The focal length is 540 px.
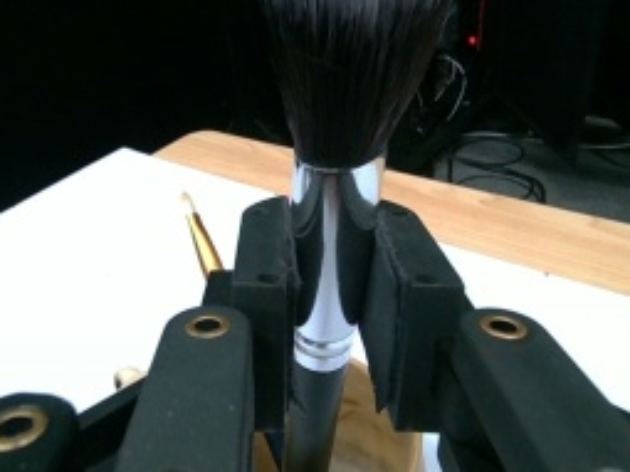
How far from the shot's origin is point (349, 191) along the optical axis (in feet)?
0.284

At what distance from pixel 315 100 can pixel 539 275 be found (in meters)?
0.266

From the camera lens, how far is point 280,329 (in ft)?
0.251

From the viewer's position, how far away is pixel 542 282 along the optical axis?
0.304 metres

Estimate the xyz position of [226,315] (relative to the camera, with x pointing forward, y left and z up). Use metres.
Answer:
(0.072, 0.012, -0.011)

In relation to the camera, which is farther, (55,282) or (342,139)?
(55,282)

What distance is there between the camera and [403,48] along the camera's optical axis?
7.2 centimetres

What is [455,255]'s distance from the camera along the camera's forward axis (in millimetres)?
331

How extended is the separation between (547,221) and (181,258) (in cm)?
25.3

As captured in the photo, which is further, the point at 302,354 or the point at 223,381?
the point at 302,354

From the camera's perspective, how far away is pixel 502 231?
1.236 feet

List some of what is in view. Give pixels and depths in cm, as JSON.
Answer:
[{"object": "makeup brush", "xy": [337, 114], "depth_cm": 7.8}]

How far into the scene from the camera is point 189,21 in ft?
3.626

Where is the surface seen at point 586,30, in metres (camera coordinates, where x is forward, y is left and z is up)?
(1.373, -0.677, 0.514)

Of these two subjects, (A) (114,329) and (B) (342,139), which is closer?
(B) (342,139)

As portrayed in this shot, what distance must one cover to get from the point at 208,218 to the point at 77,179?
0.163m

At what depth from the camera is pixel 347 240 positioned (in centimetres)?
9.1

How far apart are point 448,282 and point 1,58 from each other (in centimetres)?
93.7
